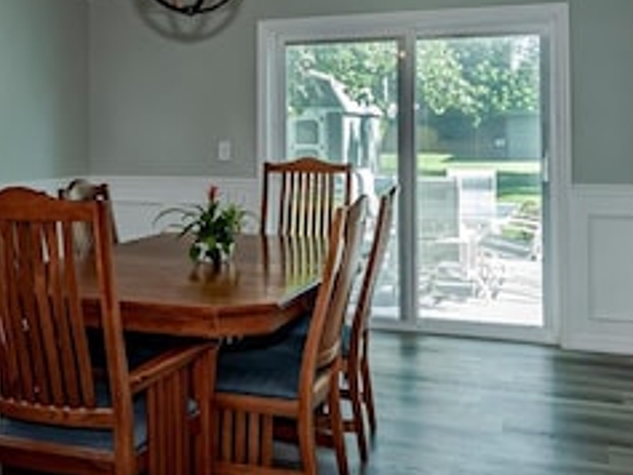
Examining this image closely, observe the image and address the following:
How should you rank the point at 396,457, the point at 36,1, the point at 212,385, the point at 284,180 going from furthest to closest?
the point at 36,1 → the point at 284,180 → the point at 396,457 → the point at 212,385

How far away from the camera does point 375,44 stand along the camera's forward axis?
506cm

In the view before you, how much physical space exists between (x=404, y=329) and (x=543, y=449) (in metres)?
1.88

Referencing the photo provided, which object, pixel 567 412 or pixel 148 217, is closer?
pixel 567 412

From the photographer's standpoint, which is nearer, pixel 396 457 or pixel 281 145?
pixel 396 457

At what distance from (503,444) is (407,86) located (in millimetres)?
2390

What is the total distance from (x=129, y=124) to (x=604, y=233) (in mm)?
3100

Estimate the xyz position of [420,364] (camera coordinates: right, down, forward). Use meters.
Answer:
(0.55, 0.66, 4.47)

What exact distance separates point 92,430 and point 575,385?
267cm

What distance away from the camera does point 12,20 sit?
4.76m

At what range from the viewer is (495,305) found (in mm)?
5005

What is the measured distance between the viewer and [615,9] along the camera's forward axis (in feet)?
15.0

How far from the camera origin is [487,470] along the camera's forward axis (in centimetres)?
313

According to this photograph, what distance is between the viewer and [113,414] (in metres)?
2.15

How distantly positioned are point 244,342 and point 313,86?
95.7 inches

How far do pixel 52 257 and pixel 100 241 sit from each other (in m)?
0.16

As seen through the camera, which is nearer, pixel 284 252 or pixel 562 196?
pixel 284 252

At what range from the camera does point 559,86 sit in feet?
15.4

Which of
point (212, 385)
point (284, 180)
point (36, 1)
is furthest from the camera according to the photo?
point (36, 1)

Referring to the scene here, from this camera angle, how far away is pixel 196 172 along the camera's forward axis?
543 cm

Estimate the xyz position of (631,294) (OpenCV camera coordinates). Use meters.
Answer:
(1.75, 0.30, 4.70)

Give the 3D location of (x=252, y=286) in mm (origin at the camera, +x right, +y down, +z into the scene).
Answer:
(-203, 147, 2592)

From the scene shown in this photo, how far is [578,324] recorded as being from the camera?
4.80 metres
